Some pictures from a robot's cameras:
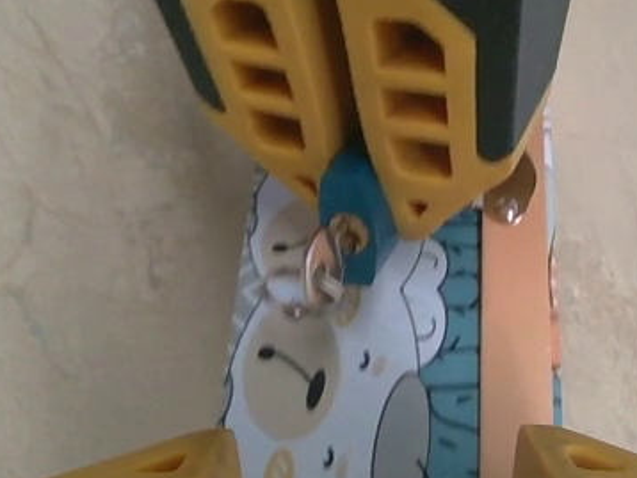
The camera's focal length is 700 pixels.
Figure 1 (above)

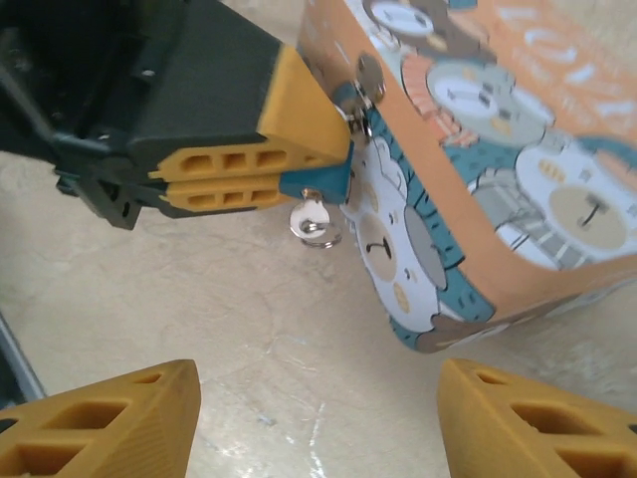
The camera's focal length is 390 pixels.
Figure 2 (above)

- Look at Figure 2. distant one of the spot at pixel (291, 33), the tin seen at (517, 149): the spot at pixel (291, 33)
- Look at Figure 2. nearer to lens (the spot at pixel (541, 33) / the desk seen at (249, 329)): the spot at pixel (541, 33)
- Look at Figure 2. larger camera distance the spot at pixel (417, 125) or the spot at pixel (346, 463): the spot at pixel (346, 463)
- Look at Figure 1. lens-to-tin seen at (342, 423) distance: 13.8 centimeters
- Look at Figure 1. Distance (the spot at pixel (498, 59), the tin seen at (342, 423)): 7.8 centimeters
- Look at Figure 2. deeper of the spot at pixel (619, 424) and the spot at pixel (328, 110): the spot at pixel (328, 110)
